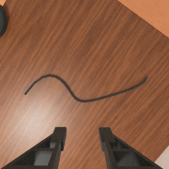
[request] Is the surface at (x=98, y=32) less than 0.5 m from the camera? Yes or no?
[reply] yes
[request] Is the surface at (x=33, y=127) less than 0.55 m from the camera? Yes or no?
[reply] yes
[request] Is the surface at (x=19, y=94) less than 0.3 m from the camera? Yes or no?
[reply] no
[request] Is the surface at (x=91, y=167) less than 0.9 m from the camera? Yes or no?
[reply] yes
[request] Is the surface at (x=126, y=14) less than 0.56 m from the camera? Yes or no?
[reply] yes
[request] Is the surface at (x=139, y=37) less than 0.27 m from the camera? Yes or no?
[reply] no
